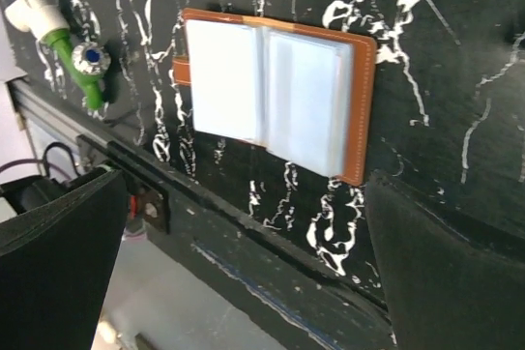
<question>Where in the image do you see the holder, and how far from the camera (in metres)? It may not be in the frame, in which case answer "None".</question>
<answer>226,81, 0.319 meters</answer>
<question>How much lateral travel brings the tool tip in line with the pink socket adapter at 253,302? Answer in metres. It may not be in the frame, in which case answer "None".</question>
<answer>None</answer>
